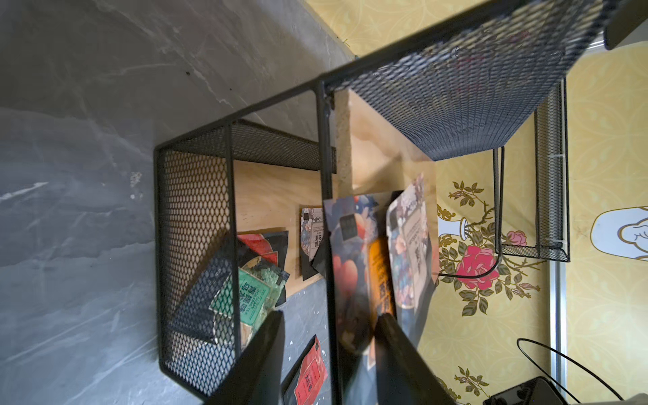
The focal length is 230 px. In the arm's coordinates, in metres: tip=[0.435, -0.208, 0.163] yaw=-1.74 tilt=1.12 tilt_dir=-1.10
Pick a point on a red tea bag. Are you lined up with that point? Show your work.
Red tea bag: at (267, 245)
Spot straight below the gripper: (325, 324)
Gap right in the picture ≈ 0.093 m (measured parallel to the ground, though from here the point appears left of the landing spot)
Gap up in the picture ≈ 0.017 m
Picture right, in the arm's axes = (cos(yaw), sin(yaw)) = (cos(-1.74), sin(-1.74)) = (-0.168, -0.986)
Picture up, in the arm's axes = (-sin(yaw), cos(yaw)) = (0.986, -0.168)
Move = gap right × picture right + gap up × picture up = 0.093 × (-0.168, -0.986) + 0.017 × (0.986, -0.168) = (0.001, -0.095) m
Goal = tip + move = (0.435, -0.208) + (0.001, -0.095) = (0.436, -0.303) m
Length of the move = √(0.001² + (-0.095)²) = 0.095 m
Lined up (within 0.02 m)? 0.095 ≥ 0.02, so no
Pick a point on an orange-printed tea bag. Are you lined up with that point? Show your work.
Orange-printed tea bag: at (353, 267)
Spot straight below the gripper: (325, 324)
Gap right in the picture ≈ -0.001 m
Gap up in the picture ≈ 0.024 m
Picture right, in the arm's axes = (cos(yaw), sin(yaw)) = (cos(-1.74), sin(-1.74)) = (-0.168, -0.986)
Picture up, in the arm's axes = (-sin(yaw), cos(yaw)) = (0.986, -0.168)
Move = gap right × picture right + gap up × picture up = -0.001 × (-0.168, -0.986) + 0.024 × (0.986, -0.168) = (0.024, -0.003) m
Goal = tip + move = (0.435, -0.208) + (0.024, -0.003) = (0.459, -0.211) m
Length of the move = √(0.024² + (-0.003)²) = 0.024 m
Lined up (within 0.02 m)? 0.024 ≥ 0.02, so no
